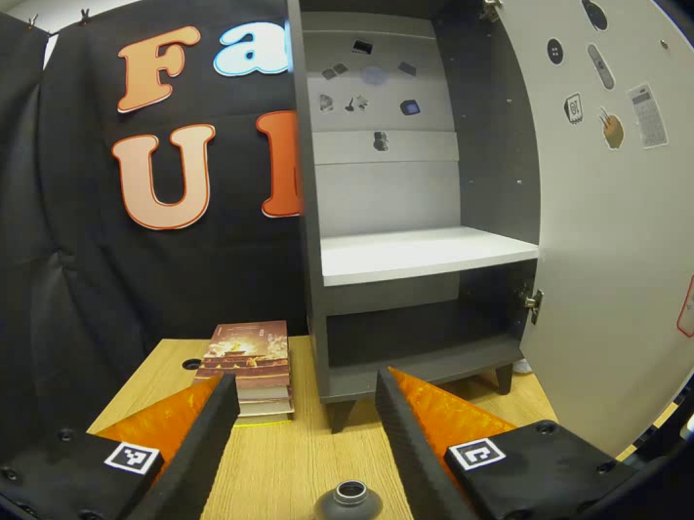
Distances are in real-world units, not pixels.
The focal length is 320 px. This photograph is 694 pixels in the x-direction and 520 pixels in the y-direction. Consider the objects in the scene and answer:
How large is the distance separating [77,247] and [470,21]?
4.196 feet

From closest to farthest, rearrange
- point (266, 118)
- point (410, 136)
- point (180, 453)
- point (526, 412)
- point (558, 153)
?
point (180, 453)
point (558, 153)
point (526, 412)
point (410, 136)
point (266, 118)

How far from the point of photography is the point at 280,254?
0.872 meters

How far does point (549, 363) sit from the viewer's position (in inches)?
15.93

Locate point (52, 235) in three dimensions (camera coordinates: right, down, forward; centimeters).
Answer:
(-87.5, -6.2, 63.4)

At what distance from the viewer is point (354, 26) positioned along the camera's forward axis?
0.590 meters

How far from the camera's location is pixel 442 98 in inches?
26.53

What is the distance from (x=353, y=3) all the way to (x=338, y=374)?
91.9 centimetres

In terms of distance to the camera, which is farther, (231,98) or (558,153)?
(231,98)

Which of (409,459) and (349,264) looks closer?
(409,459)

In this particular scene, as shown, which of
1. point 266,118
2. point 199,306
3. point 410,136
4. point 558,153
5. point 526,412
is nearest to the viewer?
point 558,153

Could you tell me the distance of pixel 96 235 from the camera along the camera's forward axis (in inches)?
30.41

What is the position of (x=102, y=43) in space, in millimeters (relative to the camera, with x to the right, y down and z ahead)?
(-819, -845, 573)

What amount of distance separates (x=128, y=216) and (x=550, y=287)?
1055 mm

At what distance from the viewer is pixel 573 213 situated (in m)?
0.359

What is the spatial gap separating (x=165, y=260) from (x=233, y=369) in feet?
1.580

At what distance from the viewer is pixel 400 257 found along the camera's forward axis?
1.542ft

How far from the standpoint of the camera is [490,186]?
0.595 metres

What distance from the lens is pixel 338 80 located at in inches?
24.67

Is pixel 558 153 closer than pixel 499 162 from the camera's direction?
Yes

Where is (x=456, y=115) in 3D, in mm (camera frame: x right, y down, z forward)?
(278, -389, 664)

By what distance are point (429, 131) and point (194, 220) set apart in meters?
0.685

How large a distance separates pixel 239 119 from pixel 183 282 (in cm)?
57.0
